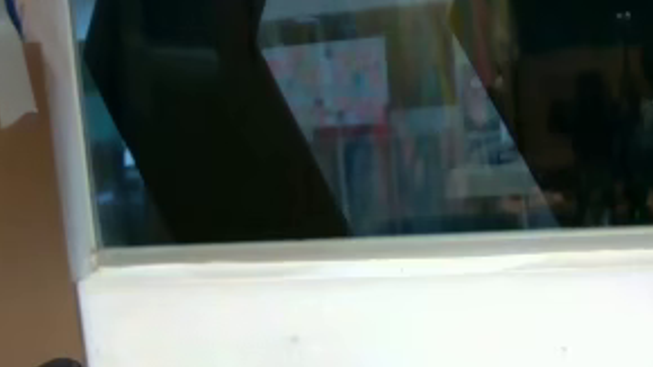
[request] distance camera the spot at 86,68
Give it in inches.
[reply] The camera is 32.5 inches from the spot at 86,68.
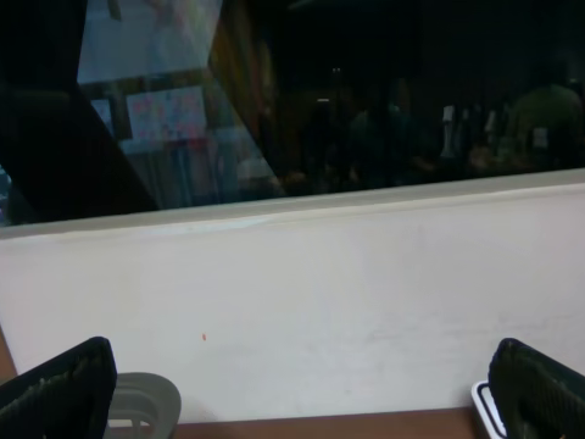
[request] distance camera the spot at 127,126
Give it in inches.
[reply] The camera is 23.9 inches from the spot at 127,126.
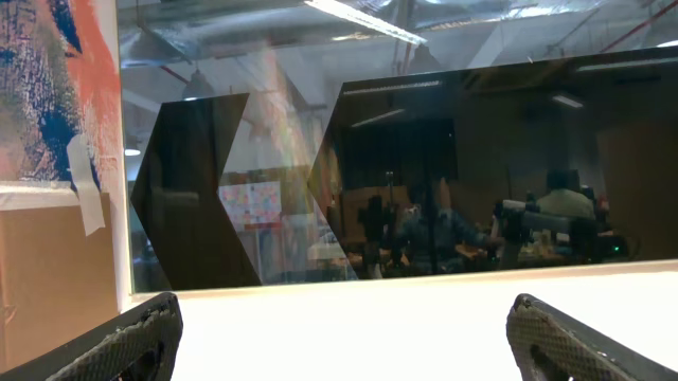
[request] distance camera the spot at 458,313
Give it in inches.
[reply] The camera is 25.7 inches from the spot at 458,313.
